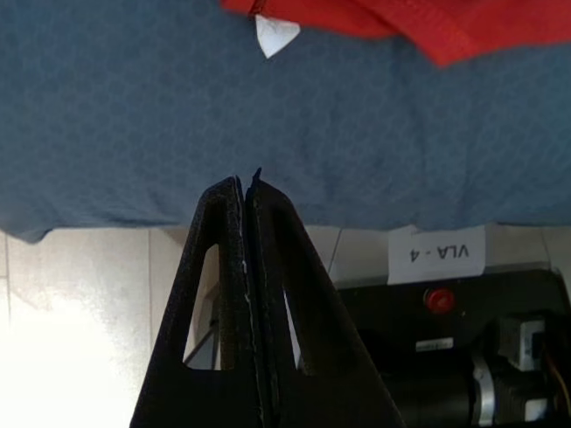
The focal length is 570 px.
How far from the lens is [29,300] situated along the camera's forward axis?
0.764 m

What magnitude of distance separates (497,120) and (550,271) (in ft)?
1.409

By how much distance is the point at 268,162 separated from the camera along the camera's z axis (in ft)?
0.821

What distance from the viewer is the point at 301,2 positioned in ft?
0.653

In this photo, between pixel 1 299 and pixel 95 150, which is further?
pixel 1 299

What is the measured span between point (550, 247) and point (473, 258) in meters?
0.081

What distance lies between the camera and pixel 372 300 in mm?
600

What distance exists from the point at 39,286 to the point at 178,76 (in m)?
0.646

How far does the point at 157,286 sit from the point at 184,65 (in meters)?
0.623

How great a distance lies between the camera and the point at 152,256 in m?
0.783

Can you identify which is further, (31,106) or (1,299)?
(1,299)

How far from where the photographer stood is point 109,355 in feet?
2.645

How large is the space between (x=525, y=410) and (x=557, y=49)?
588mm

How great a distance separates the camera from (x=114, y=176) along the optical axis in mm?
243

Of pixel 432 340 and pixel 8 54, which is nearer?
pixel 8 54

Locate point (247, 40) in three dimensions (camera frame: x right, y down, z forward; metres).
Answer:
(-0.015, -0.065, 0.215)

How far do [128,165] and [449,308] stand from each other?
458mm

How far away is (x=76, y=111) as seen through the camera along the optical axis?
0.217 m

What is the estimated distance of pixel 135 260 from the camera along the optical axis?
0.780 m

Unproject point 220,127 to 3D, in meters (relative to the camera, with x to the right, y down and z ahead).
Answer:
(-0.027, -0.035, 0.232)

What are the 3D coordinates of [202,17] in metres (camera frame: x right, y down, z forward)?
(-0.031, -0.072, 0.206)
